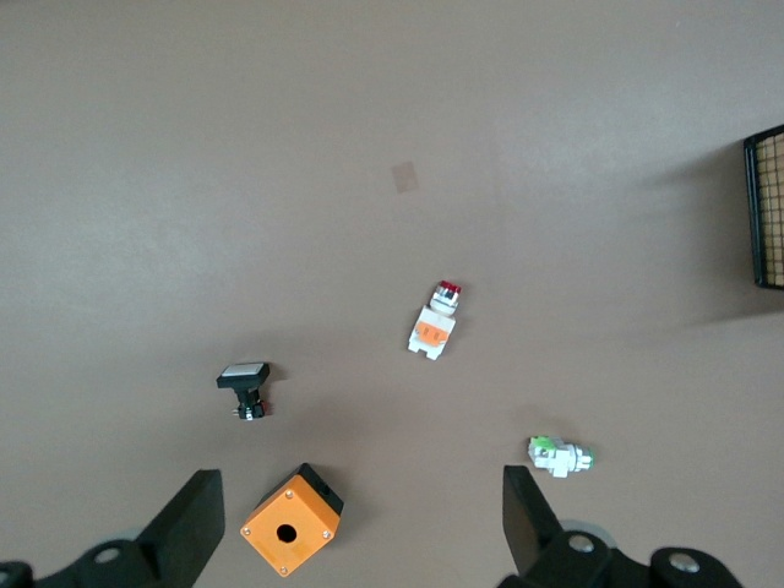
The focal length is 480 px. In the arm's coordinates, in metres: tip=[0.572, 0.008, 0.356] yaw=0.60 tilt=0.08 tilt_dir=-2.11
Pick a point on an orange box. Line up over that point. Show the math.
Orange box: at (290, 520)
Where the gripper would land: (411, 314)
Error right in the image ≈ -0.128 m
Error up in the image ≈ -0.205 m
Image right, in the arm's axes = (cos(yaw), sin(yaw)) = (cos(0.60), sin(0.60)) = (0.825, 0.565)
Image up, in the arm's axes = (-sin(yaw), cos(yaw)) = (-0.565, 0.825)
Move = error right · image right + error up · image up = -0.128 · (0.825, 0.565) + (-0.205) · (-0.565, 0.825) = (0.010, -0.241) m
Target = tip + move = (0.572, 0.008) + (0.010, -0.241) = (0.582, -0.233) m
Length of the move = √(0.010² + (-0.241)²) = 0.241 m
Lined up before moving (within 0.02 m)? 0.241 ≥ 0.02, so no
